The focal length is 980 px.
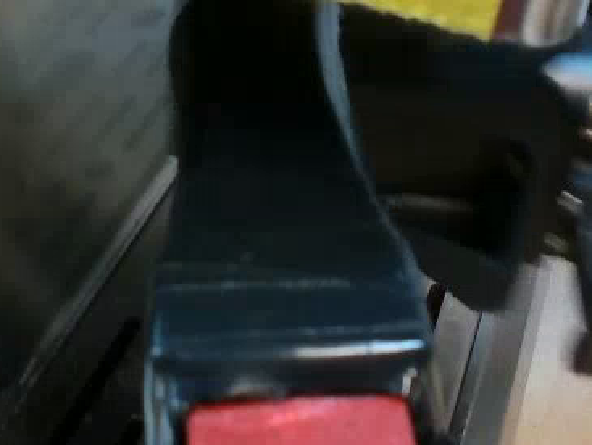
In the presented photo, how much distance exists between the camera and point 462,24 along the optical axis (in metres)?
0.082

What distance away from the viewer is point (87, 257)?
0.280m

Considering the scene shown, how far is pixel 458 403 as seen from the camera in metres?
0.266

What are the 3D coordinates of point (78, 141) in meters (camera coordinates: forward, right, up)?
(0.257, -0.057, 0.021)

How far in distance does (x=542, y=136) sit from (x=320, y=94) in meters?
0.072

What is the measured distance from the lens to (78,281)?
0.276 m

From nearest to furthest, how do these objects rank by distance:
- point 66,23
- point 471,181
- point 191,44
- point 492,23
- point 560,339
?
point 492,23, point 191,44, point 471,181, point 66,23, point 560,339

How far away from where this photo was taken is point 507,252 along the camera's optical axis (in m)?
0.181

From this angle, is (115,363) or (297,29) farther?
(115,363)

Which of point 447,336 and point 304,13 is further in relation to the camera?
point 447,336

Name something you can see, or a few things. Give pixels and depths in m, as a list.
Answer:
- handle (281, 242): 0.091 m

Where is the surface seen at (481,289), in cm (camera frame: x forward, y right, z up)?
(19.2, 3.6, -1.3)

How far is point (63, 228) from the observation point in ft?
0.853

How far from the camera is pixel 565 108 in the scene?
16.6 cm

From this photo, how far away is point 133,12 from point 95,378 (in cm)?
10.1

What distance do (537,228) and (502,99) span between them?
2.5 centimetres

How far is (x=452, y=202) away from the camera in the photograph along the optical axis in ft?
0.615

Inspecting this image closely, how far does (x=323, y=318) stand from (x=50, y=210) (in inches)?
7.02
